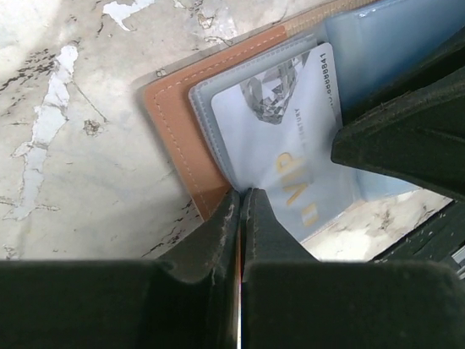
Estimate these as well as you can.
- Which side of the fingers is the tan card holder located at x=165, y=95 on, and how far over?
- For the tan card holder: 2.7 cm to the left.
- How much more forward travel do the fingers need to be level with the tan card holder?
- Approx. 1.5 cm.
